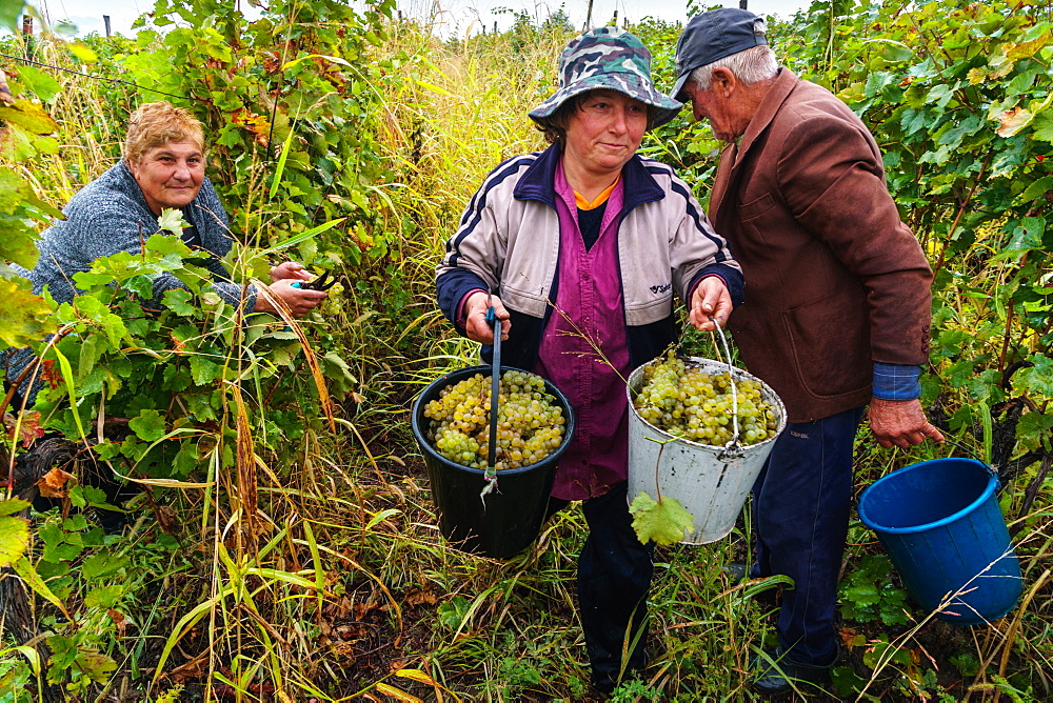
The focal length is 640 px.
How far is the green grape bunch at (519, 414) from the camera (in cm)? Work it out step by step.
Edges: (424, 415), (565, 416)
Physical span ≈ 35.6 cm
Apparent span = sqrt((565 - 424)^2 + (416 - 415)^2) = 141 px
Depth = focal length * physical span / apparent span = 640 * 35.6 / 141 = 161.6 cm
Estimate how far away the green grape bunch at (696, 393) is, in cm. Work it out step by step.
Edges: (633, 385), (779, 430)
Physical span ≈ 36.7 cm
Apparent span = sqrt((779 - 633)^2 + (430 - 385)^2) = 153 px
Depth = focal length * physical span / apparent span = 640 * 36.7 / 153 = 153.5 cm
